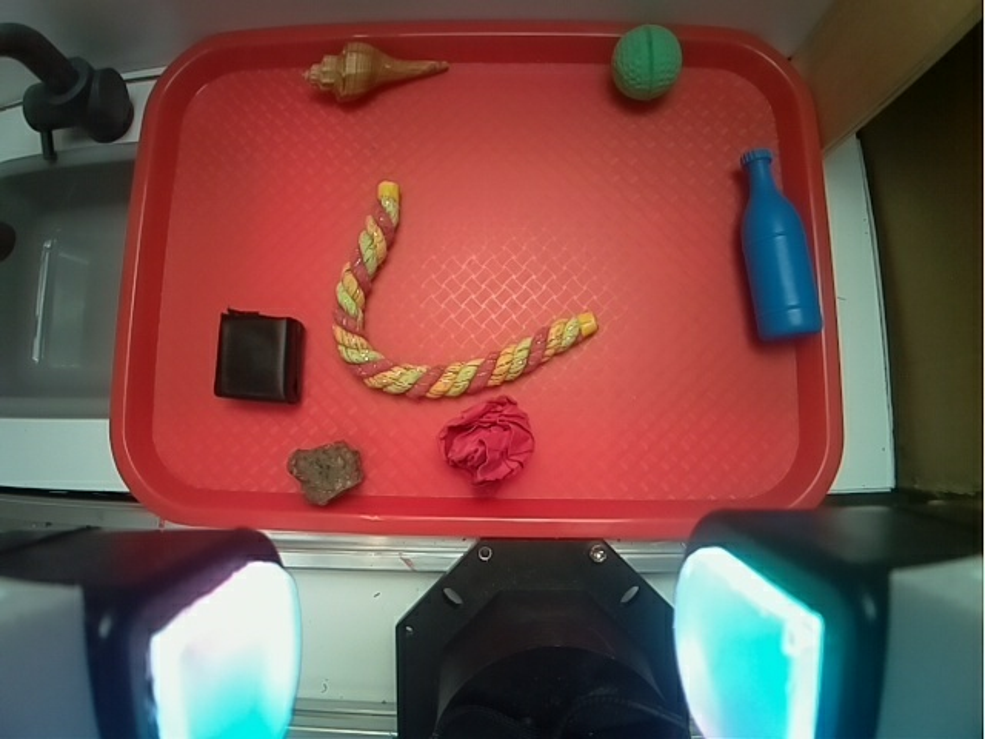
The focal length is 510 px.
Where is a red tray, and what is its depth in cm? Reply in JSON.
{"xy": [562, 199], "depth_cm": 29.9}
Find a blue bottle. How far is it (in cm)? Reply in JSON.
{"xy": [774, 239], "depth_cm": 26.9}
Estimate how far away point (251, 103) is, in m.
0.309
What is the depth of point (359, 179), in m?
0.303
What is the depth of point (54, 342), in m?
0.311
